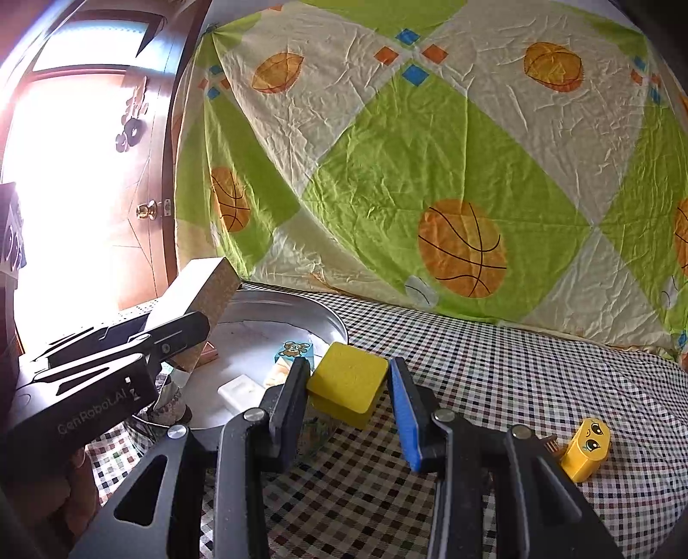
Q1. Set the gripper width for the yellow block at x=345, y=385: how wide is it? Use inches. Roughly is fine.
A1. I'd say 1 inch.

